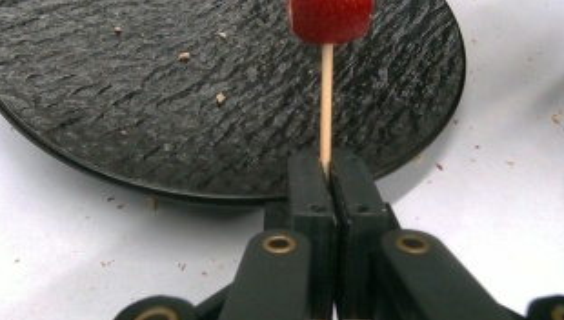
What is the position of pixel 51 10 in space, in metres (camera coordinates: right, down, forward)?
(-0.096, -0.063, 0.163)

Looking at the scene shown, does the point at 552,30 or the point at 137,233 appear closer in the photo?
the point at 137,233

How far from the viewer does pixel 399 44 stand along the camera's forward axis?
185mm

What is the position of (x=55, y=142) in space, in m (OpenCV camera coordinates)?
(-0.070, -0.005, 0.121)

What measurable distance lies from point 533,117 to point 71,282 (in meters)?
0.21

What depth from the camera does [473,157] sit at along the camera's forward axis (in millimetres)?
172

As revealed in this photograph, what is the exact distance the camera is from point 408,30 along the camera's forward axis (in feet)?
0.62

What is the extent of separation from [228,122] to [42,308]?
0.08m

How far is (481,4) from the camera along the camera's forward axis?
0.806ft

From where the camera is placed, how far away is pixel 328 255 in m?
0.08

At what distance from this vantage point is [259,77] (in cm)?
16.8

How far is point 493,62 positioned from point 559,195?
82 mm

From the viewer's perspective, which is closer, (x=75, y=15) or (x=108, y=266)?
(x=108, y=266)

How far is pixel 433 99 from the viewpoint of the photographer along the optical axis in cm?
16.0

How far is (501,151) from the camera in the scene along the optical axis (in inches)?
6.92

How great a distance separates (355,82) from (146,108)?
8.7 cm

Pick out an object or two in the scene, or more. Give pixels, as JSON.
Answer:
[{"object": "stick", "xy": [326, 104]}]

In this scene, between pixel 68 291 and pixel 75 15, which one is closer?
pixel 68 291
